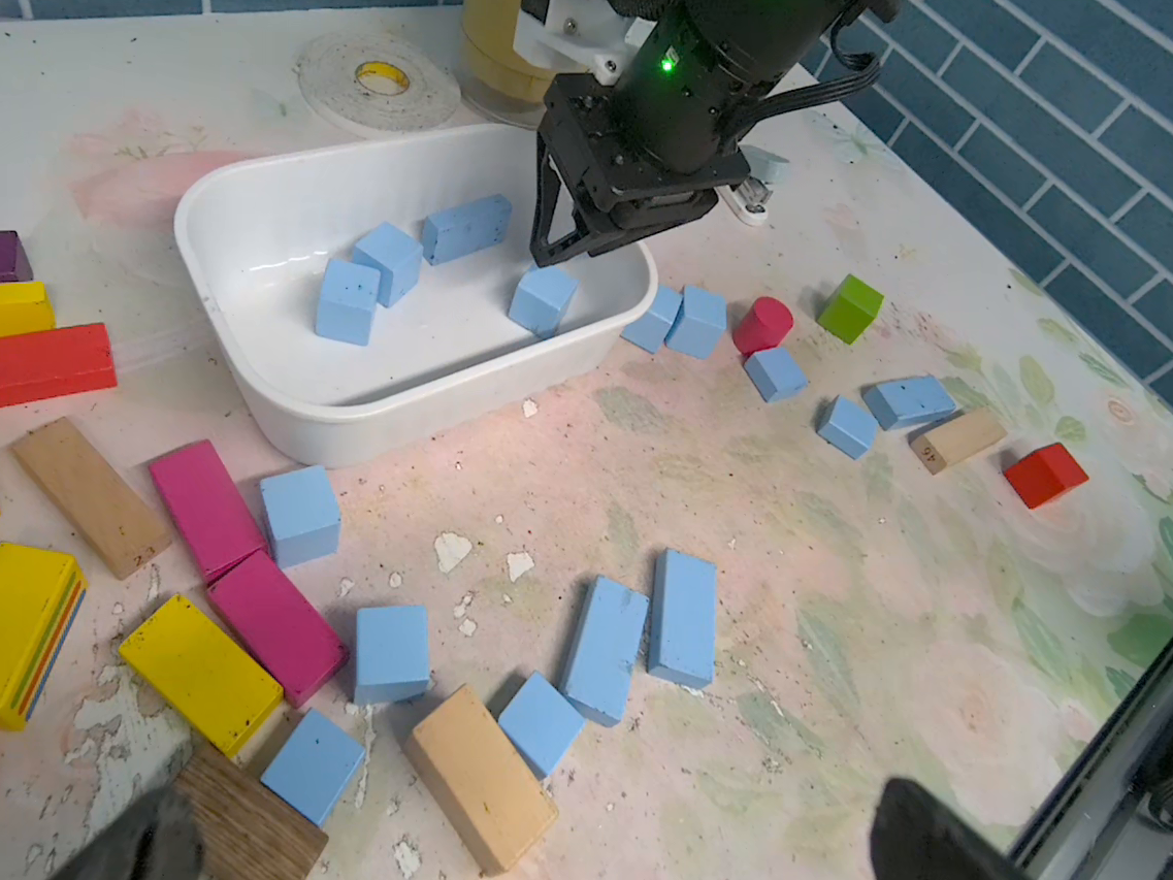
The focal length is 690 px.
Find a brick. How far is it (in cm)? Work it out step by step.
Pixel: (467, 228)
Opposite edges: (423, 243), (511, 215)
Size in the image = sqrt((511 - 423)^2 + (243 - 215)^2) = 92 px
Physical size ≈ 6.2 cm
Depth = focal length * physical size / size in the image = 690 * 6.2 / 92 = 46.5 cm
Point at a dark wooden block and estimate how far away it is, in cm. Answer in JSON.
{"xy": [249, 829], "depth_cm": 24.9}
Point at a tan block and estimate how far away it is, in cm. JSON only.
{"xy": [959, 436], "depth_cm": 48.0}
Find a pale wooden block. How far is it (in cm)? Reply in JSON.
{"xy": [485, 781], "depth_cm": 26.7}
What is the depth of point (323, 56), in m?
0.526
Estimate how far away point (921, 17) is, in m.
0.723
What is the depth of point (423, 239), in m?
0.438
